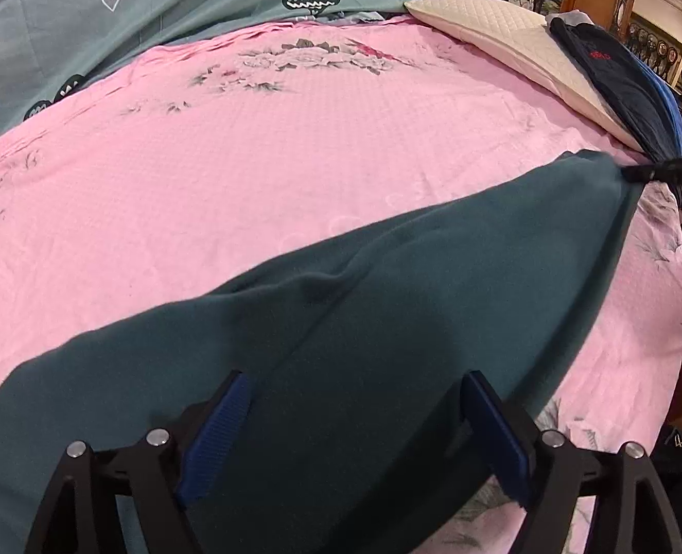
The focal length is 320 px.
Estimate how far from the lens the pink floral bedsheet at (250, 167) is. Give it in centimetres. 22 cm
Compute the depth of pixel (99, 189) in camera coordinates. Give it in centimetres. 21 cm
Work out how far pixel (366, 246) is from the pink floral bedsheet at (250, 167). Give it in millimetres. 119 mm
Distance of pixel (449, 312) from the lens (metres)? 0.14 m
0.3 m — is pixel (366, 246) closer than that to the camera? Yep
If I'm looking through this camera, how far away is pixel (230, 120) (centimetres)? 27 cm
